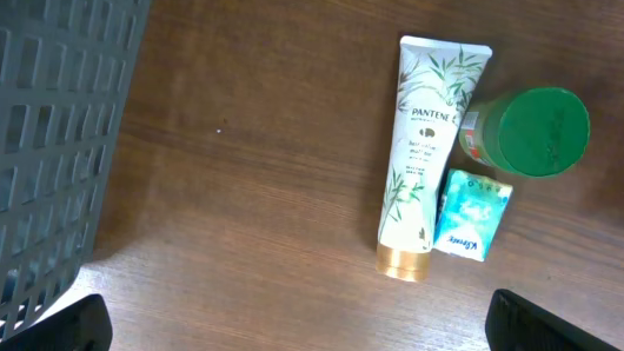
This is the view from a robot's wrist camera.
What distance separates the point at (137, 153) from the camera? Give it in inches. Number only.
14.6
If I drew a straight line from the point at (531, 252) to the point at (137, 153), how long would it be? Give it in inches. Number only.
15.7
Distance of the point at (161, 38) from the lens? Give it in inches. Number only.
13.9
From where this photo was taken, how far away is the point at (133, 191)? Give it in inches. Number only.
14.8
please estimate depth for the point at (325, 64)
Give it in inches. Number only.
14.0
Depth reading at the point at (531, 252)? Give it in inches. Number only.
14.9
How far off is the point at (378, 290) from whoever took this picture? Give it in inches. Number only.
15.2
